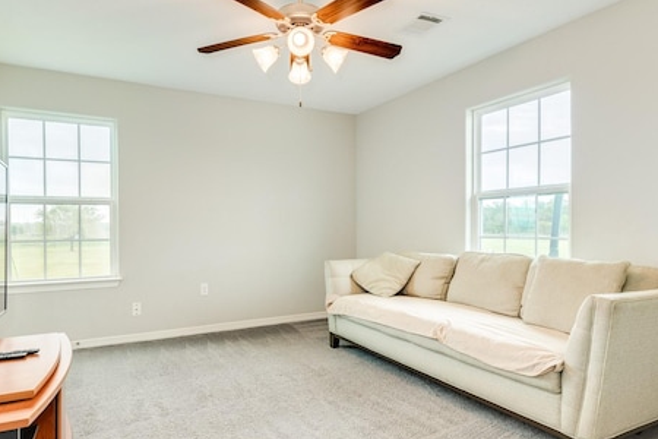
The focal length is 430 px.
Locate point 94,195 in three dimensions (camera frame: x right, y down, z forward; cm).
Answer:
(-217, -22, 387)

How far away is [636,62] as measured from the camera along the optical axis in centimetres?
269

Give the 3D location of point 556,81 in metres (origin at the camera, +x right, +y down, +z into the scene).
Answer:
(1.60, -0.97, 3.11)

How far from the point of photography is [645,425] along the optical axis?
210 centimetres

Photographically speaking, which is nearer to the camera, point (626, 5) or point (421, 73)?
point (626, 5)

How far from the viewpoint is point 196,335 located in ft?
13.6

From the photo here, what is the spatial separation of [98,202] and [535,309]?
3676mm

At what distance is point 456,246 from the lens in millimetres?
3867

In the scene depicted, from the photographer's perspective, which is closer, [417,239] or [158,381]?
[158,381]

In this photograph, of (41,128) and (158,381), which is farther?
(41,128)

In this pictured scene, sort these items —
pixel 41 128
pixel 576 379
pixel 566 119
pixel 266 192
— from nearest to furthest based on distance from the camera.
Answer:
pixel 576 379
pixel 566 119
pixel 41 128
pixel 266 192

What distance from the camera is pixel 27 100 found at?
3563mm

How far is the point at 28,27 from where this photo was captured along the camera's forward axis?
2.86m

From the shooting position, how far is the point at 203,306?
14.1 feet

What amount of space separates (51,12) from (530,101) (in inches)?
134

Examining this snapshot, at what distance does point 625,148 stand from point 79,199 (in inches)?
166

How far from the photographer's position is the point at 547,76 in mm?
3159

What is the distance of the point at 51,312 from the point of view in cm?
360

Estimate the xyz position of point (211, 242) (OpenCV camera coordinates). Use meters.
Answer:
(-1.22, 0.24, 4.35)

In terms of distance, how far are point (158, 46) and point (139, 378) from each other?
2452 mm

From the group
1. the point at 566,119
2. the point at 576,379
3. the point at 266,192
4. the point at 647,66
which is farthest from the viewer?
the point at 266,192

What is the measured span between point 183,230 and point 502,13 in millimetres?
3247

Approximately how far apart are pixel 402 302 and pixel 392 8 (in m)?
2.07
